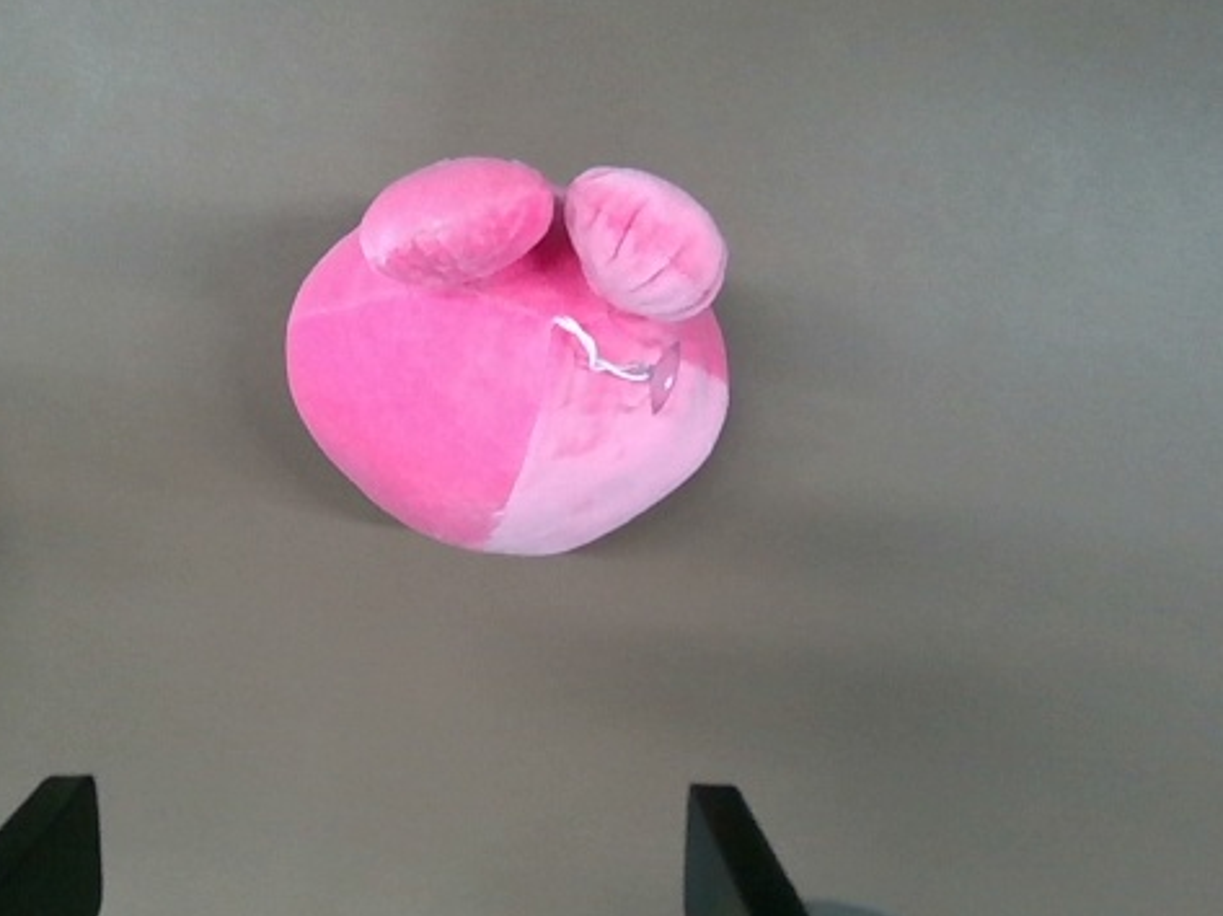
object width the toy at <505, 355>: 0.18 meters
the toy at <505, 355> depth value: 0.35 meters
